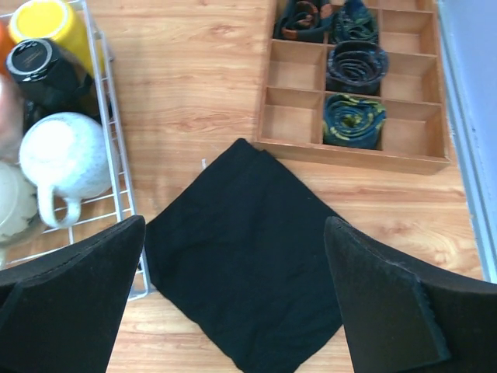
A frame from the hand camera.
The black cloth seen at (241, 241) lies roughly 9.6 inches from the fingertips.
